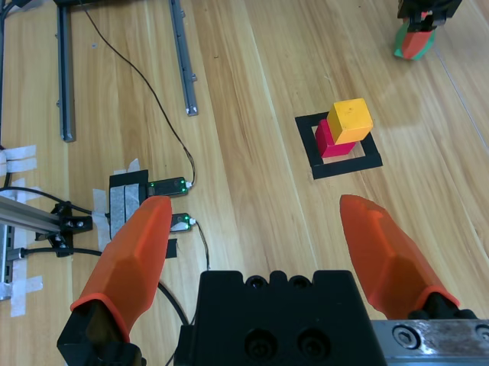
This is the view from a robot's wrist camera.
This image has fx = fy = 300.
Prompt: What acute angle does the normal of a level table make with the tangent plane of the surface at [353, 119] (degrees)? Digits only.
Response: 87

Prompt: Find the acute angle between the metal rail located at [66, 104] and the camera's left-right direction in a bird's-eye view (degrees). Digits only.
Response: 78

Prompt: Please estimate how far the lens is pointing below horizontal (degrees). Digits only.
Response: 71

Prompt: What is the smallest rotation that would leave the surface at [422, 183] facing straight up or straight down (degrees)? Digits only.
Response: 0

